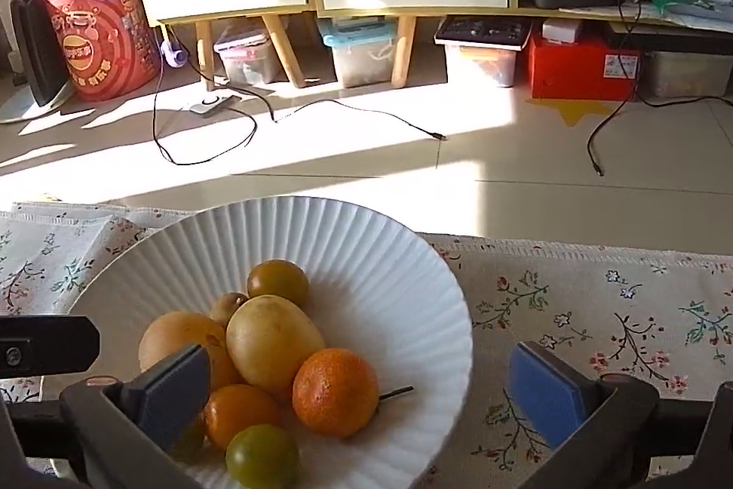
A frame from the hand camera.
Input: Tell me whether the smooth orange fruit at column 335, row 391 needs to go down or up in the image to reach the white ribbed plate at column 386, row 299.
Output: up
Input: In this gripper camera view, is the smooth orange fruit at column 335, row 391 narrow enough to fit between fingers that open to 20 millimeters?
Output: no
